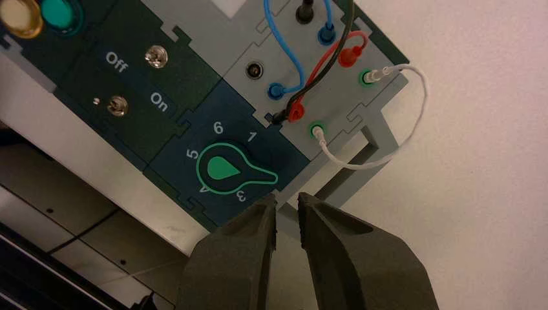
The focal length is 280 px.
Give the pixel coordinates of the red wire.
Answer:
[322, 59]

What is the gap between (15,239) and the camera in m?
0.354

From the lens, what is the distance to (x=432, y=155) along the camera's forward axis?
31.2cm

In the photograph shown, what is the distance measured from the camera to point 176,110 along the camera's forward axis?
22.7 cm

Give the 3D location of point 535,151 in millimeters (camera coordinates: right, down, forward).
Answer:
(293, -2, 304)

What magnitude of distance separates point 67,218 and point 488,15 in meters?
0.640

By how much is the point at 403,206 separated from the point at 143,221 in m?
0.321

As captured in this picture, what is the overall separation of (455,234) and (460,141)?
4.46 inches

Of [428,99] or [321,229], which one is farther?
[428,99]

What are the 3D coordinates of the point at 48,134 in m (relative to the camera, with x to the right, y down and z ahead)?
(-0.271, -0.024, 0.329)

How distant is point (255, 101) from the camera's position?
0.222 m

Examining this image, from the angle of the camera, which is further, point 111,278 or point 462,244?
point 111,278

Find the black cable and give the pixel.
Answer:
(340, 50)

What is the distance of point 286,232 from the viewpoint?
0.244 metres

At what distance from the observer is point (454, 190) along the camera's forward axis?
318 millimetres

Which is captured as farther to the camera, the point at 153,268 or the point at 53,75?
the point at 153,268

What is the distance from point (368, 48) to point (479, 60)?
167 mm

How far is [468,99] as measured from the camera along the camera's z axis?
0.297 metres

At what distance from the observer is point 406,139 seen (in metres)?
0.310
